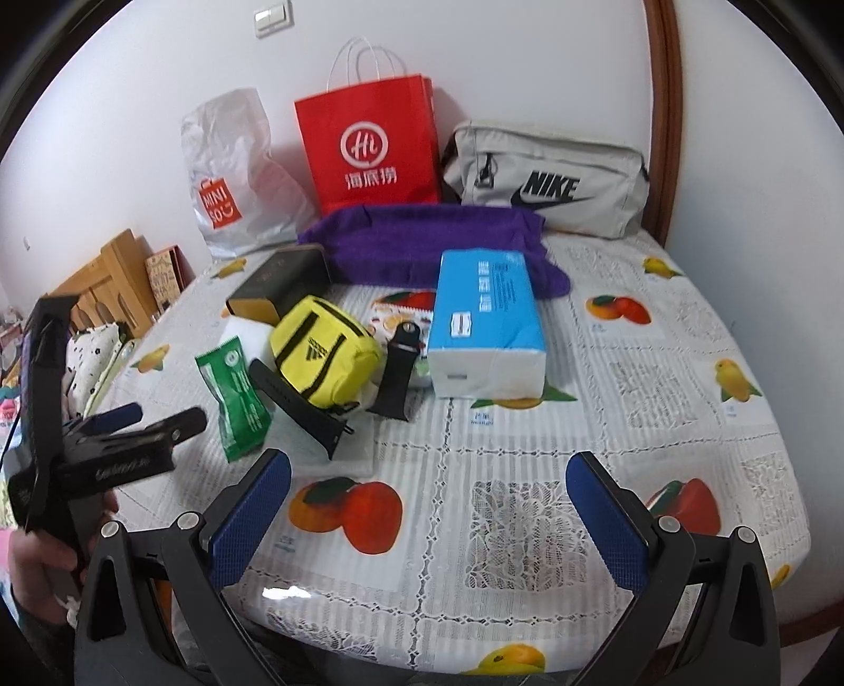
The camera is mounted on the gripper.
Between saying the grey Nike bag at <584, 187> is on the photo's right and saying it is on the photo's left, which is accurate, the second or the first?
the first
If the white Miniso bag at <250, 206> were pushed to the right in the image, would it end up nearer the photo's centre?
yes
